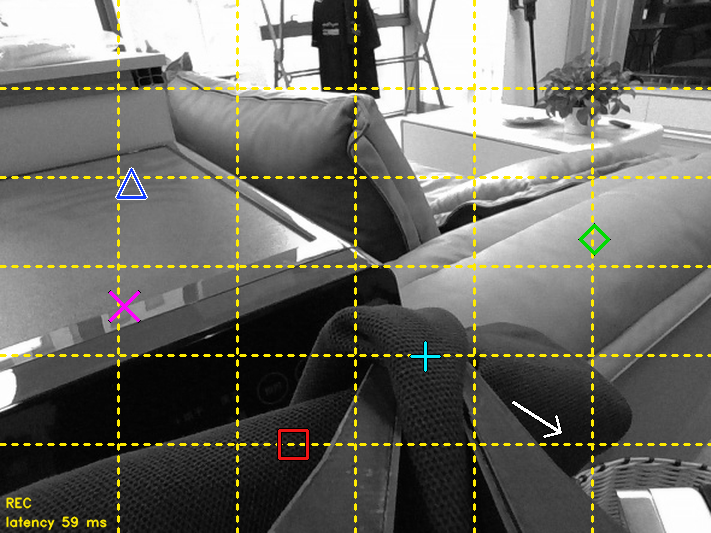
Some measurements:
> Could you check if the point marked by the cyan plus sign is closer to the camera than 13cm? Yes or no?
yes
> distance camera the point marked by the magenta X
27.4cm
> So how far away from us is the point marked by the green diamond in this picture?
57.8cm
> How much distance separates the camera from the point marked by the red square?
8.9cm
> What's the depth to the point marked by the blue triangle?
51.6cm
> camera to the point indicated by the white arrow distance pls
10.7cm
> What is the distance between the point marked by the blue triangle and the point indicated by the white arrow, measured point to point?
51.4cm
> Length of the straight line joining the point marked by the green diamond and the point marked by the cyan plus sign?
57.5cm
